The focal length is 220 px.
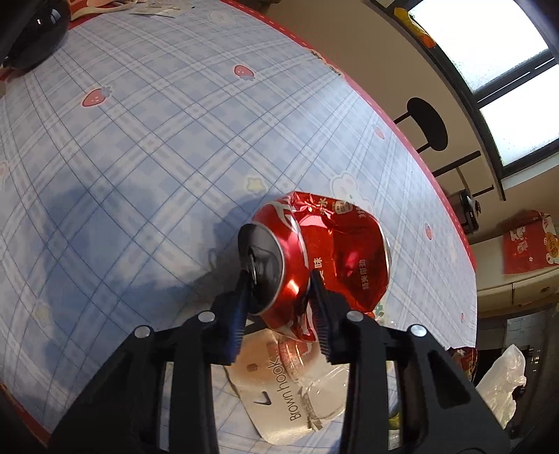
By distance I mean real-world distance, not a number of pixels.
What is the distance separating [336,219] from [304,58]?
0.291 metres

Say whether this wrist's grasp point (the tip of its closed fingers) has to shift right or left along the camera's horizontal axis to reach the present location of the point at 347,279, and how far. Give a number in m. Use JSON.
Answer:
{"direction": "right", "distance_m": 0.046}

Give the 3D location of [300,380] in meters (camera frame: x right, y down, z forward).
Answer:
(0.015, 0.113, 0.125)

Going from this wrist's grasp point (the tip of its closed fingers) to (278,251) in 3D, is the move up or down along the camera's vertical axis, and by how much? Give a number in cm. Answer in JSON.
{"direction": "up", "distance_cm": 2.1}

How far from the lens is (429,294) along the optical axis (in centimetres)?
25.4

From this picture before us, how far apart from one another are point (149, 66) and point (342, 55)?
103.5cm

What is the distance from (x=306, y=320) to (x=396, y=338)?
0.056 metres

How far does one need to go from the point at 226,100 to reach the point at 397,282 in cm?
26.8

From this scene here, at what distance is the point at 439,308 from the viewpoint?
266mm

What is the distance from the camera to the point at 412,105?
66.3 centimetres

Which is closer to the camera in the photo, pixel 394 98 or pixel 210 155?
pixel 210 155

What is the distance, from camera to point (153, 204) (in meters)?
0.124

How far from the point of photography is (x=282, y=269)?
103 millimetres

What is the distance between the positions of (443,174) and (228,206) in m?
1.516

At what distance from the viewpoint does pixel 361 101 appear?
307mm

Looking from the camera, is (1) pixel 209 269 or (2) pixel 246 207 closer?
(1) pixel 209 269

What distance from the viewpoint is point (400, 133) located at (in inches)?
13.89

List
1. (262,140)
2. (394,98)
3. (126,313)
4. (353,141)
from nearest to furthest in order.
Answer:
1. (126,313)
2. (262,140)
3. (353,141)
4. (394,98)

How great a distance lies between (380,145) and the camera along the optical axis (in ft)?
0.944

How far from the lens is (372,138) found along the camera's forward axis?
11.02 inches

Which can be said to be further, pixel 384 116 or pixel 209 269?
pixel 384 116

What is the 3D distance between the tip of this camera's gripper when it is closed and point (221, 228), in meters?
0.052

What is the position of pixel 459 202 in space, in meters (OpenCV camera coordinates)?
(1.030, -0.125, 0.911)

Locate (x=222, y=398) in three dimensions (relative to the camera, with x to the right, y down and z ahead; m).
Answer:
(-0.039, 0.118, 0.107)

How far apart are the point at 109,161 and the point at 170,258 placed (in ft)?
0.279

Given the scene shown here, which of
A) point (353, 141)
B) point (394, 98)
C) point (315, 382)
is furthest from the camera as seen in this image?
point (394, 98)

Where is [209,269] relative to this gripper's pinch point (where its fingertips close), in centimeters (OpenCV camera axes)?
(-4.5, -0.6, 0.1)
